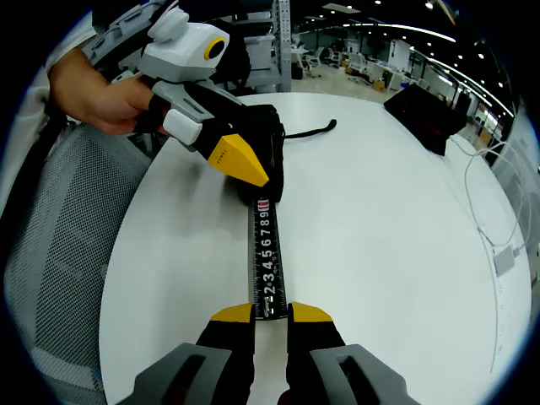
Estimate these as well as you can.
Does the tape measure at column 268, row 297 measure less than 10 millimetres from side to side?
no

